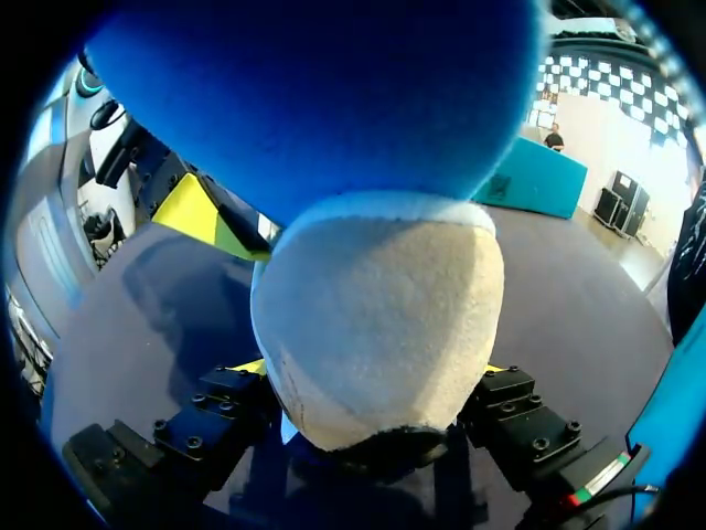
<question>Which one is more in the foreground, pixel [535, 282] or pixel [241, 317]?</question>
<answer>pixel [241, 317]</answer>
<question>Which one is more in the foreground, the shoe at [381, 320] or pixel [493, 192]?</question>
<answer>shoe at [381, 320]</answer>
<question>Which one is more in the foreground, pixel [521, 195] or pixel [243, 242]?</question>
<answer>pixel [243, 242]</answer>
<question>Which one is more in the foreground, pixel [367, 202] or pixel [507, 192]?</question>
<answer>pixel [367, 202]</answer>
